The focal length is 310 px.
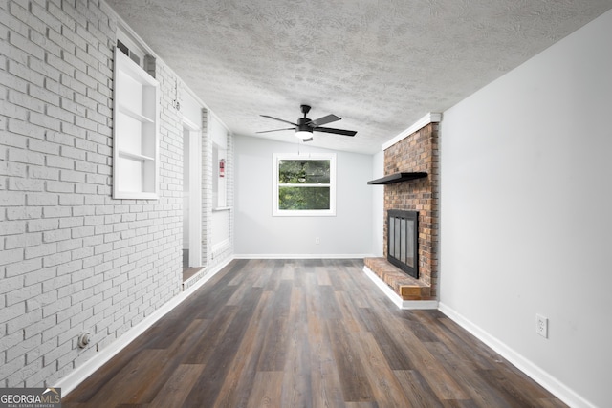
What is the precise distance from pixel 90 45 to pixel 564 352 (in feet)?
11.9

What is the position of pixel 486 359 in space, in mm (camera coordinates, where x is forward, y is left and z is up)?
(2383, -1365, -1181)

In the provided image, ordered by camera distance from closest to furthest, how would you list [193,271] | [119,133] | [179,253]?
[119,133], [179,253], [193,271]

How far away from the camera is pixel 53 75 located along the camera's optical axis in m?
1.82

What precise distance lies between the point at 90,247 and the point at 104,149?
713 millimetres

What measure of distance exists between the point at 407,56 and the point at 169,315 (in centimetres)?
328

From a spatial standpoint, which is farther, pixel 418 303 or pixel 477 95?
pixel 418 303

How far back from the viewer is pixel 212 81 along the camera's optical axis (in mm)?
3703

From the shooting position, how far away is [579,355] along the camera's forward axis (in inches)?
71.3

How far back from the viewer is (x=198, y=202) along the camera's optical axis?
185 inches

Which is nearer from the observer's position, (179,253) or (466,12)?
(466,12)

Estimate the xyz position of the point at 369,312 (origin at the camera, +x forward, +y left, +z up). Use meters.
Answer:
(3.41, -0.69, -1.18)

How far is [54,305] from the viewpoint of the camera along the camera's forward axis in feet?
6.03

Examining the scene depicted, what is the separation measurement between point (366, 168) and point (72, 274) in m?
5.59

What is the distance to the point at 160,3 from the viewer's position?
225 cm

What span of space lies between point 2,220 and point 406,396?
2.38 metres

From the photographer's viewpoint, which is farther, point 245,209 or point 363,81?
point 245,209

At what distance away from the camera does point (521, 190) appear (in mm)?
2287

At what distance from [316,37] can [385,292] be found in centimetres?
312

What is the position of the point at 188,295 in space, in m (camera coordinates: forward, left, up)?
(3.94, 1.47, -1.15)

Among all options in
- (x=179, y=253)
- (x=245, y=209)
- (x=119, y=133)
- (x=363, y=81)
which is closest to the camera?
(x=119, y=133)

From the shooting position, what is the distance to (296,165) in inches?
265

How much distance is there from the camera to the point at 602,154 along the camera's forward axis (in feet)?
5.57
